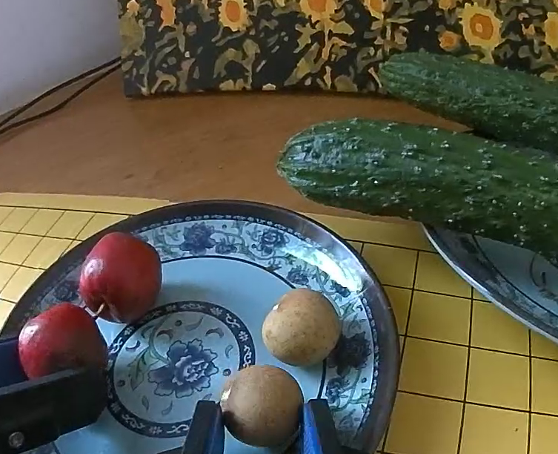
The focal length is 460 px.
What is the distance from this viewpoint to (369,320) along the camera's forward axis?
0.14m

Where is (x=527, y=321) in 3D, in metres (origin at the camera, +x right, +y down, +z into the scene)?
(0.074, 0.026, 0.119)

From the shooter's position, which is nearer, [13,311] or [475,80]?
[13,311]

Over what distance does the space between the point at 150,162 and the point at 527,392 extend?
0.24 meters

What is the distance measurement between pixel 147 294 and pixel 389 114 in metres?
0.20

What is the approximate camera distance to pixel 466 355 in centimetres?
14.4

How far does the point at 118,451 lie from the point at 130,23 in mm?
326

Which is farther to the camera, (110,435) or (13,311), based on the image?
(13,311)

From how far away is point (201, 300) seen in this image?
17.1 centimetres

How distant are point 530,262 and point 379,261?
2.47 inches

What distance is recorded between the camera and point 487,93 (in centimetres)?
20.4

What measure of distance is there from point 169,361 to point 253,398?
0.05 m

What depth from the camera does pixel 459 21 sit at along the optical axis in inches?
10.51

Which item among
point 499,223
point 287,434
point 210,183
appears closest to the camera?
point 287,434

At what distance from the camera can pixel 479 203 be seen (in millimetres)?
135

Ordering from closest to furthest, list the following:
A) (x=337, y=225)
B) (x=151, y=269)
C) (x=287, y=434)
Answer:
1. (x=287, y=434)
2. (x=151, y=269)
3. (x=337, y=225)

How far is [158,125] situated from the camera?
0.32m

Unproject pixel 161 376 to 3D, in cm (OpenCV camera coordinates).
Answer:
(-4.1, 5.1, 14.7)

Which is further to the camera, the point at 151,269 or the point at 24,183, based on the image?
the point at 24,183

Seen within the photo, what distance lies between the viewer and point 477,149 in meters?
0.14

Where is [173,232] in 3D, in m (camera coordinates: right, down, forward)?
(-0.046, 0.002, 0.196)

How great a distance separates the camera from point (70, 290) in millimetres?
178

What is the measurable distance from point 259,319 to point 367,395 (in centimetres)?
5.1
